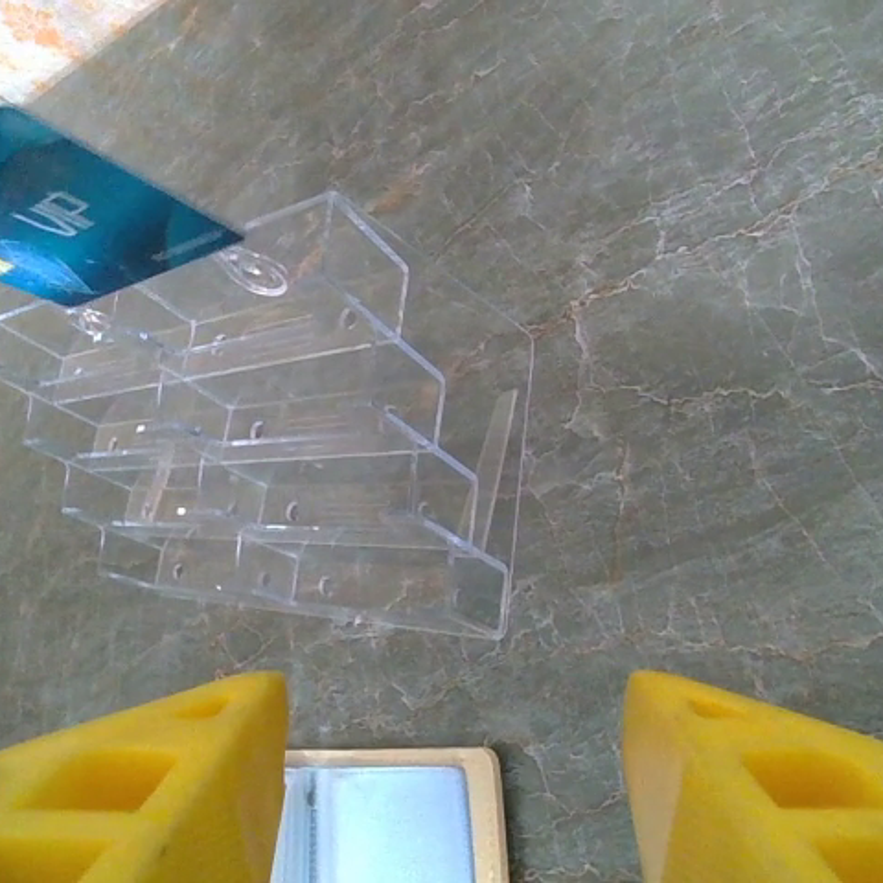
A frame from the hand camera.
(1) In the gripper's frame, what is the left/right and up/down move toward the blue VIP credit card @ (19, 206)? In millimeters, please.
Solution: left: 98 millimeters / up: 49 millimeters
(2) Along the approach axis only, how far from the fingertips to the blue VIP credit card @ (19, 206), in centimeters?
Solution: 9.8 centimeters
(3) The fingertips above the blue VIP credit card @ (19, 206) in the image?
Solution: no
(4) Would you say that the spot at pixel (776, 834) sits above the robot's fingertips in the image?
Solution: no
